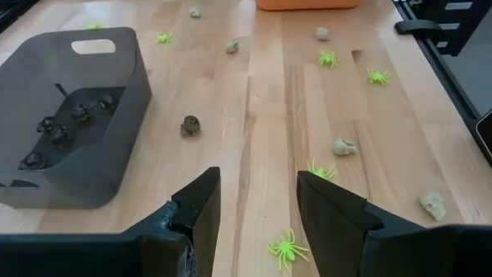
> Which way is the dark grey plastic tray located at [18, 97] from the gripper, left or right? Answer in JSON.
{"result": "left"}
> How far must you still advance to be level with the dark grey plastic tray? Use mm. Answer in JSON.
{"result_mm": 193}
